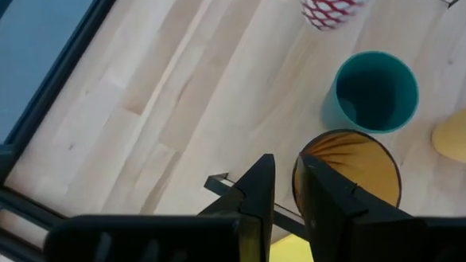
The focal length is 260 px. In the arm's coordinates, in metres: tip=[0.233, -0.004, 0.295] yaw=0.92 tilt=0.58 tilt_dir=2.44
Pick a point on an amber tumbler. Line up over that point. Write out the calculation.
Amber tumbler: pixel (355, 155)
Where the gripper would land: (256, 178)
Error right in the image ≈ 0.093 m
Error up in the image ≈ 0.019 m
Image right, in the arm's axes = (cos(yaw), sin(yaw)) = (cos(0.92), sin(0.92)) = (0.606, 0.796)
Image up, in the arm's axes = (-sin(yaw), cos(yaw)) = (-0.796, 0.606)
Move = error right × image right + error up × image up = 0.093 × (0.606, 0.796) + 0.019 × (-0.796, 0.606) = (0.041, 0.086) m
New position = tip + move = (0.233, -0.004) + (0.041, 0.086) = (0.274, 0.082) m
Distance to move = √(0.041² + 0.086²) = 0.095 m
Lined up already (within 0.02 m)? 0.095 ≥ 0.02, so no
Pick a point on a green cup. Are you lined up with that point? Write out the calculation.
Green cup: pixel (371, 99)
Where the gripper would land: (256, 178)
Error right in the image ≈ 0.150 m
Error up in the image ≈ 0.102 m
Image right, in the arm's axes = (cos(yaw), sin(yaw)) = (cos(0.92), sin(0.92)) = (0.606, 0.796)
Image up, in the arm's axes = (-sin(yaw), cos(yaw)) = (-0.796, 0.606)
Move = error right × image right + error up × image up = 0.150 × (0.606, 0.796) + 0.102 × (-0.796, 0.606) = (0.010, 0.181) m
New position = tip + move = (0.233, -0.004) + (0.010, 0.181) = (0.243, 0.177) m
Distance to move = √(0.010² + 0.181²) = 0.181 m
Lined up (within 0.02 m)? 0.181 ≥ 0.02, so no
